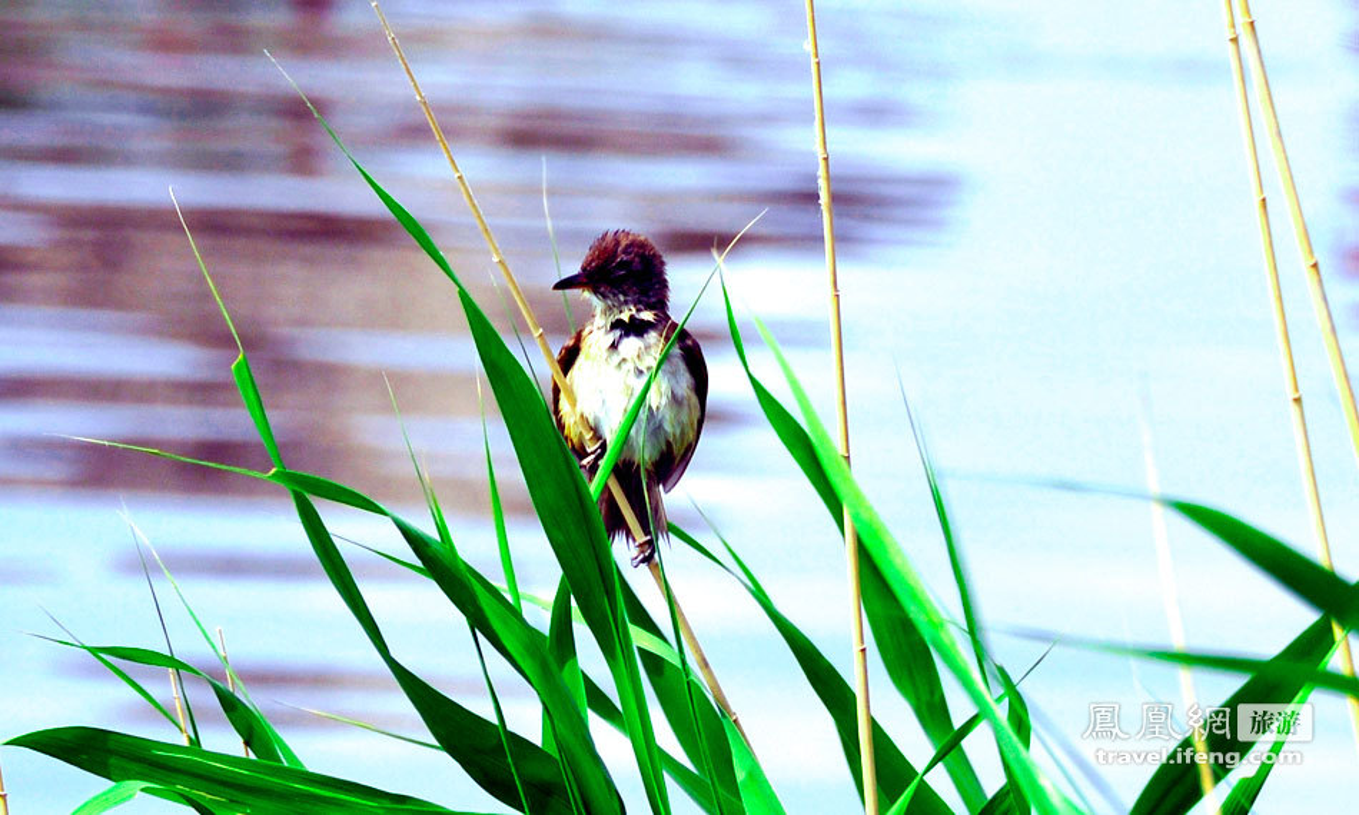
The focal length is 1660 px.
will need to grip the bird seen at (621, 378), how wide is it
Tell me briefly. roughly 6.2cm
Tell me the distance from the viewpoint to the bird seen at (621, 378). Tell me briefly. Roughly 65.2cm from the viewpoint.
